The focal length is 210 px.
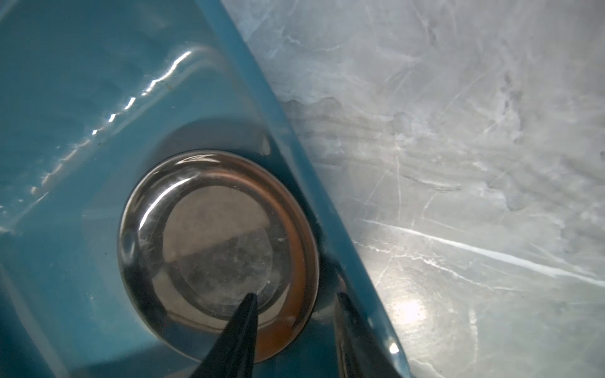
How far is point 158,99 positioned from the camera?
0.150 meters

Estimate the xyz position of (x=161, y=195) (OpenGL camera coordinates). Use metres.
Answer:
(-0.097, -0.008, -0.154)

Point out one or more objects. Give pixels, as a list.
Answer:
- black plate (216, 235)

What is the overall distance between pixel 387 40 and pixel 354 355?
154 mm

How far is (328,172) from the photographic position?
0.150m

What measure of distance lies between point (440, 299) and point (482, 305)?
2.6 cm

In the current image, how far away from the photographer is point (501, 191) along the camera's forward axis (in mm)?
133

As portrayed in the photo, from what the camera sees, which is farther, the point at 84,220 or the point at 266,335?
the point at 84,220

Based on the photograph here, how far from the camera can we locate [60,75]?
0.386 feet

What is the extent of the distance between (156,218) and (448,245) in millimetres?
208

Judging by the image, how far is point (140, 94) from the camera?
5.86 inches

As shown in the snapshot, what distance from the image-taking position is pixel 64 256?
193 mm

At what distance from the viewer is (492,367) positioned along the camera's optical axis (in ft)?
0.491

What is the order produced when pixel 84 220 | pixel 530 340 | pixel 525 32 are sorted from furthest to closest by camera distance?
pixel 84 220
pixel 530 340
pixel 525 32

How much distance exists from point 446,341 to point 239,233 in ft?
0.544

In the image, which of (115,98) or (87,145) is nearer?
(115,98)

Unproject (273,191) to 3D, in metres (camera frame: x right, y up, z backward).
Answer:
(-0.014, -0.005, -0.137)

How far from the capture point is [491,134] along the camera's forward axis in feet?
0.425
